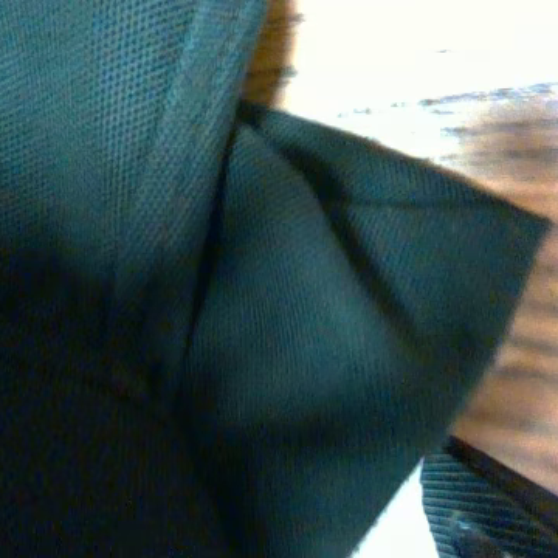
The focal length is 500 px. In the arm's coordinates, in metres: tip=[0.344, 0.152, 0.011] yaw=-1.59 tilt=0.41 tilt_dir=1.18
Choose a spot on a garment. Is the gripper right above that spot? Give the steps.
Garment: pixel (118, 309)
Going straight down, the gripper lands at: (211, 461)
Offset right in the picture ≈ -0.024 m
Offset up in the picture ≈ 0.024 m
Picture right, in the arm's axes = (cos(yaw), sin(yaw)) = (cos(-1.59), sin(-1.59)) = (-0.019, -1.000)
Picture up, in the arm's axes = (-sin(yaw), cos(yaw)) = (1.000, -0.019)
Move = offset right · picture right + offset up · picture up = -0.024 · (-0.019, -1.000) + 0.024 · (1.000, -0.019) = (0.024, 0.024) m
Target = tip + move = (0.344, 0.152) + (0.024, 0.024) = (0.368, 0.176) m
Distance to move = √(0.024² + 0.024²) = 0.034 m
Lined up (within 0.02 m)? 0.034 ≥ 0.02, so no
